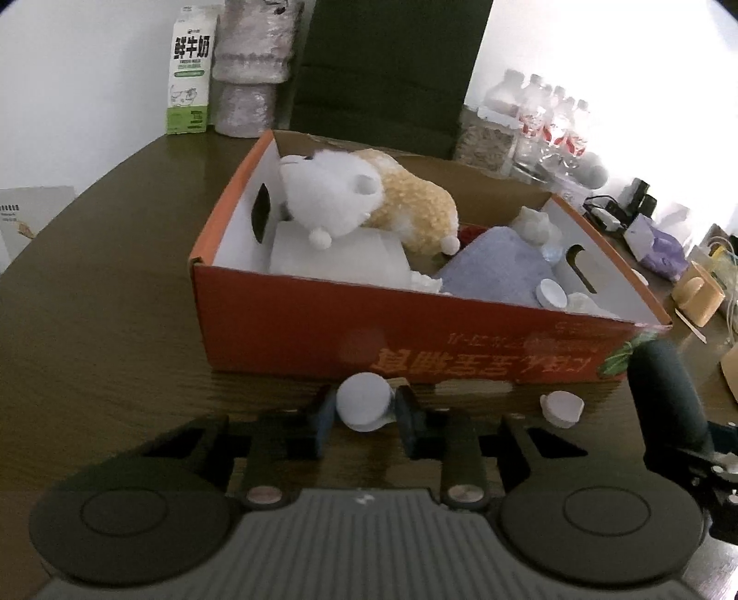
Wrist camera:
Question: Depth-wise, the spot at (x=413, y=227) or the loose white cap near (x=560, y=408): which comes first?
Answer: the loose white cap near (x=560, y=408)

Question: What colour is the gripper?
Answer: Black and dark grey

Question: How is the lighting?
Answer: Dim in front, overexposed at upper right

Question: How far does the spot near (x=362, y=394) lie from the point of view of this shot?
Answer: approximately 6.4 in

Question: Is the gap between the camera and the white-and-tan plush toy near (x=369, y=198) smaller than 15 in?
Answer: yes

Question: Checking: how far is the orange cardboard box near (x=369, y=323) from my camera right now?
Answer: approximately 6.1 in

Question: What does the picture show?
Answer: A dark gripper holds a small round white object on a dark table, in front of an open cardboard box containing a plush toy, cloth and other items.

